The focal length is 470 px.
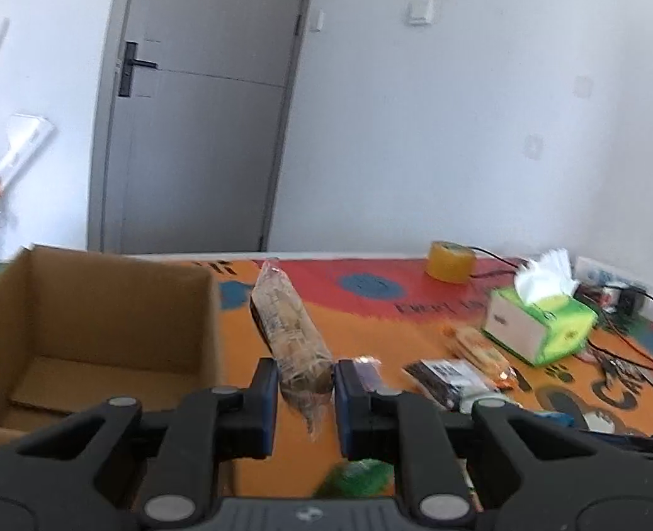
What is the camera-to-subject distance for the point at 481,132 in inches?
44.99

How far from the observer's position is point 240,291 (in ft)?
1.806

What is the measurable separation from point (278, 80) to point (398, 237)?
1007 millimetres

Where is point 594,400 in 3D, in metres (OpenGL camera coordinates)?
(0.296, -0.148, -0.442)

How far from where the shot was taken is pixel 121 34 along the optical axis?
1.554 m

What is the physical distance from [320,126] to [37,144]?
43.82 inches

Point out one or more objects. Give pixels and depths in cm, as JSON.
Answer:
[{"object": "biscuit pack", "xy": [290, 336], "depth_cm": 14.8}, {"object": "cardboard box", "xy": [60, 336], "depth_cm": 32.3}]

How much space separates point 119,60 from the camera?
5.226 feet

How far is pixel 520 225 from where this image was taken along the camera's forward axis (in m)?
1.054

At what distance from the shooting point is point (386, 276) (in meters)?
0.700

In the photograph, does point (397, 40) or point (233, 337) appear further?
point (397, 40)

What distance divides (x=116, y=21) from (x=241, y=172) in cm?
87.7

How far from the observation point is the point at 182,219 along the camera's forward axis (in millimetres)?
2001

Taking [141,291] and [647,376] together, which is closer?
[141,291]

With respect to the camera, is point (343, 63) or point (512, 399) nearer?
point (512, 399)

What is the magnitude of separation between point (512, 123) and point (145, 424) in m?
1.149

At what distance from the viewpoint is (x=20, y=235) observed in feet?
5.313

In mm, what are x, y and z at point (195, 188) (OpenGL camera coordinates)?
(-571, 336, -1980)
